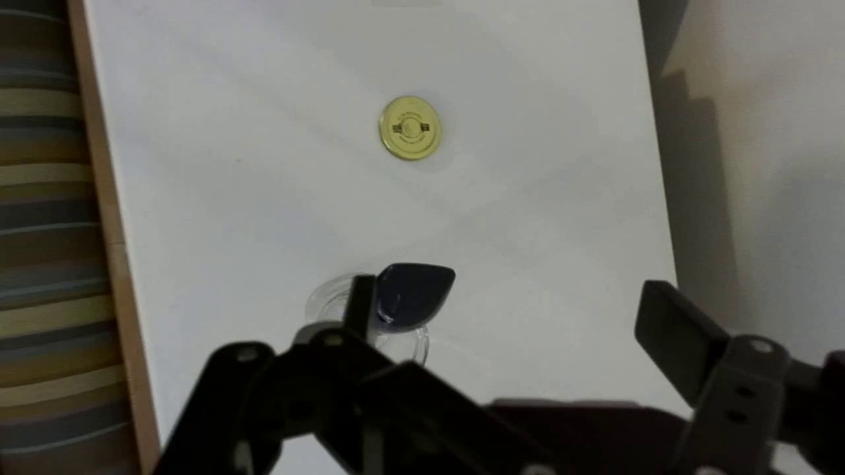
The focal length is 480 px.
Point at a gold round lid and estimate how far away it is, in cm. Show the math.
Location: (409, 123)
Endpoints: (387, 105), (433, 151)
Apparent span = sqrt((433 - 387)^2 + (151 - 105)^2) = 65 px
Actual span ≈ 6.7 cm
Distance = focal length * actual span / apparent span = 480 * 6.7 / 65 = 49.5 cm
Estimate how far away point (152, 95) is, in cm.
44.5
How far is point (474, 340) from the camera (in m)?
0.53
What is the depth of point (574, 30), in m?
0.58
